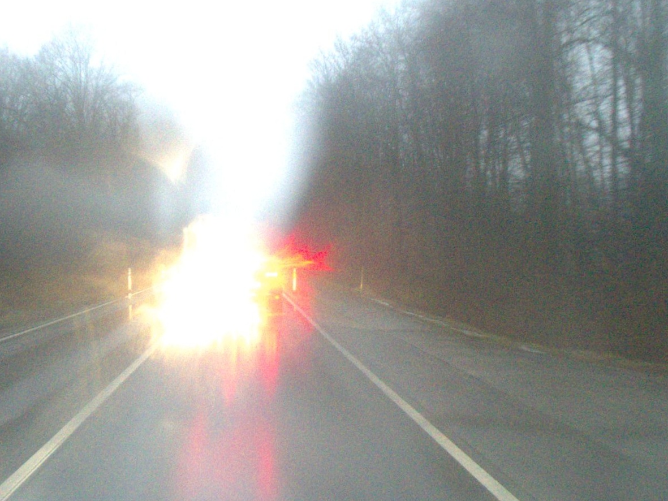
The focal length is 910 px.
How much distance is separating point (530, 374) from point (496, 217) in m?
22.2

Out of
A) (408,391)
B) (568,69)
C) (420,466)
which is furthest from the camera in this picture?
(568,69)

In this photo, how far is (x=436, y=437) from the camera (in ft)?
28.1

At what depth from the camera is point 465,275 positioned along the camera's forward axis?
1556 inches

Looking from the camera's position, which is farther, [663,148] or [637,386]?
[663,148]

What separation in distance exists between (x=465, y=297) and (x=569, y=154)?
1010 centimetres

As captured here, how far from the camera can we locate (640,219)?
22.4 metres

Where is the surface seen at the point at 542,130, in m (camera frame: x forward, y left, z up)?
(32.87, -7.32, 4.02)

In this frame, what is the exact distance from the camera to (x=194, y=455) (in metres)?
7.19

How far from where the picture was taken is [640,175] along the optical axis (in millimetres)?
22563

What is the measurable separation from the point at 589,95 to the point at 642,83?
143cm

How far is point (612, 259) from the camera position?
75.1 ft

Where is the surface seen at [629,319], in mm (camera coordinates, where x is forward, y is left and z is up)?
(21270, -6697, -1497)

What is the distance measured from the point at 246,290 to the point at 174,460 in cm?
1689

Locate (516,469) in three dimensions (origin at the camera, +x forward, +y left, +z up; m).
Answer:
(7.11, -1.39, -1.60)

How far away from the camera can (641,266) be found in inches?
872

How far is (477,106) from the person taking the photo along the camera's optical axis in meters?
31.2

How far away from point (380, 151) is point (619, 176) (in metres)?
32.6

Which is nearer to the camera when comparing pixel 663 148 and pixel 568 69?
pixel 663 148

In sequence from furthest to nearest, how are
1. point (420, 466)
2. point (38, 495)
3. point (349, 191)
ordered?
1. point (349, 191)
2. point (420, 466)
3. point (38, 495)

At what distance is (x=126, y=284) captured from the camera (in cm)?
4476

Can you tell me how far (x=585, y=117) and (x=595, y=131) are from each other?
46 centimetres
